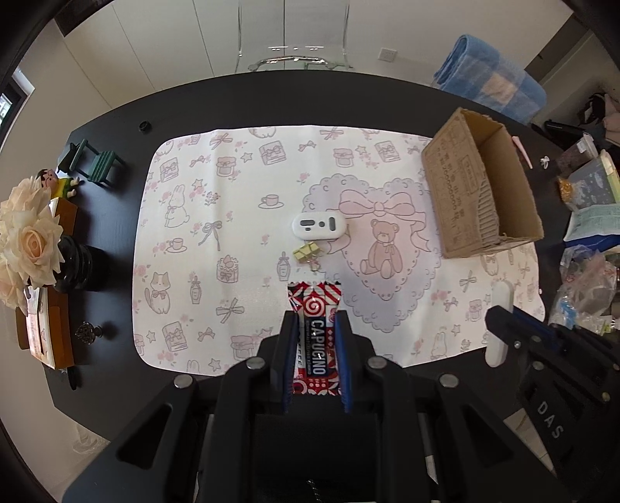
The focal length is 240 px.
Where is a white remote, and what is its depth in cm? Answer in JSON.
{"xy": [313, 226], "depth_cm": 31.7}
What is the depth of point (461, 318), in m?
0.33
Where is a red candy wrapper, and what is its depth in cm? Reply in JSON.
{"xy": [315, 303], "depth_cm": 12.0}
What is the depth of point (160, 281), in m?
0.30
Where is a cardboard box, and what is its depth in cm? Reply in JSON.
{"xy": [481, 192], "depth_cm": 23.4}
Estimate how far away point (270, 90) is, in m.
0.37
